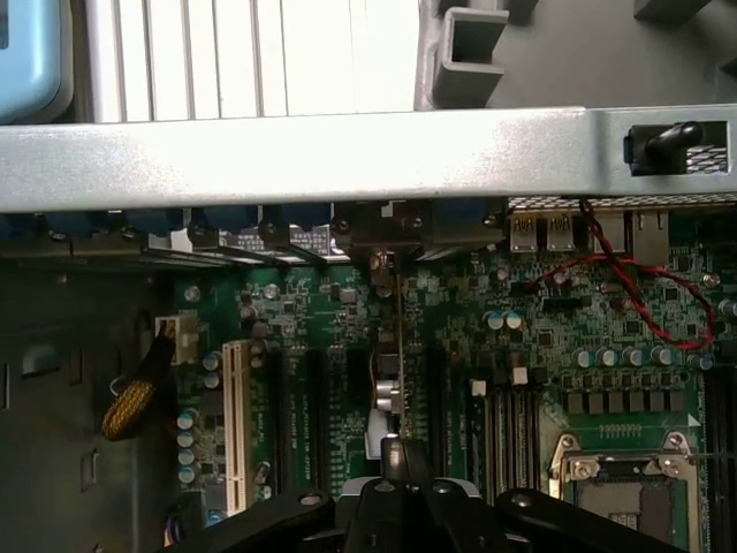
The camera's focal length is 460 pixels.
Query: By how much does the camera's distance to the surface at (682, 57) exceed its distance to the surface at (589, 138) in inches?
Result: 6 inches
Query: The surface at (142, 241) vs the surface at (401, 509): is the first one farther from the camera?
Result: yep
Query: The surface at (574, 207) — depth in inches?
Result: 8 inches
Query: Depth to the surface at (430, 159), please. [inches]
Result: 3 inches
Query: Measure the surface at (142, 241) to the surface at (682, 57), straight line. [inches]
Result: 11 inches
